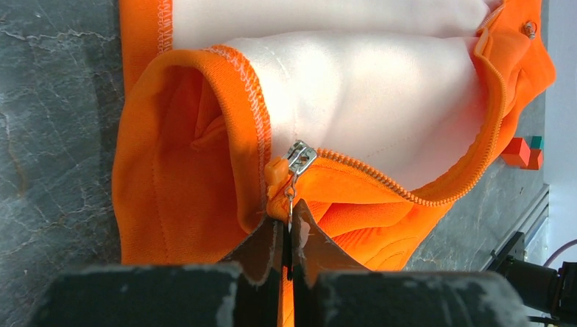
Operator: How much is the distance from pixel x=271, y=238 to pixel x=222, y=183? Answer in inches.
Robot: 2.3 inches
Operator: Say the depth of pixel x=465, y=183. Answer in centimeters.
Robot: 18.3 centimeters
